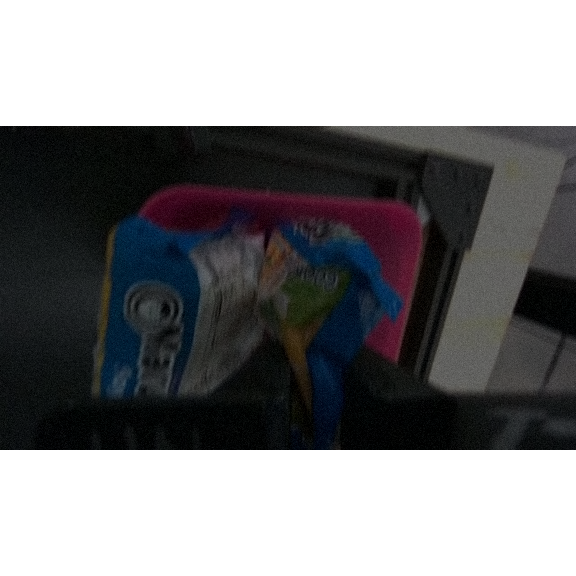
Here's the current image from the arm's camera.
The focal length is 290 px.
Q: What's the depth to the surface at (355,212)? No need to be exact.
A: 6 in
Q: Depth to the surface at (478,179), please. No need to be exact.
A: 8 in
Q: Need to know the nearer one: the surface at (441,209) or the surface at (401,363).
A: The surface at (441,209)
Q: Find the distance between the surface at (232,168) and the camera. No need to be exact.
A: 7 in
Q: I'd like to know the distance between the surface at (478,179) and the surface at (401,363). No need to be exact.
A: 6 in
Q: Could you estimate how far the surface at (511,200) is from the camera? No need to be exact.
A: 10 in
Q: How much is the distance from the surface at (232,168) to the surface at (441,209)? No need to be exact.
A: 6 in
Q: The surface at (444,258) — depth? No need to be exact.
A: 9 in
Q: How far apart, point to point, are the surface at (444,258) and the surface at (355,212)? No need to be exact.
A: 5 in
